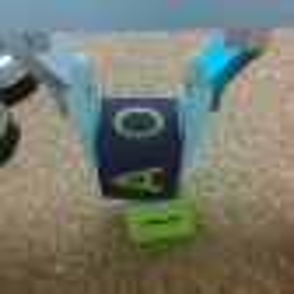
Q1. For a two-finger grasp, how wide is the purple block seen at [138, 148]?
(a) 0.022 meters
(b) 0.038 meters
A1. b

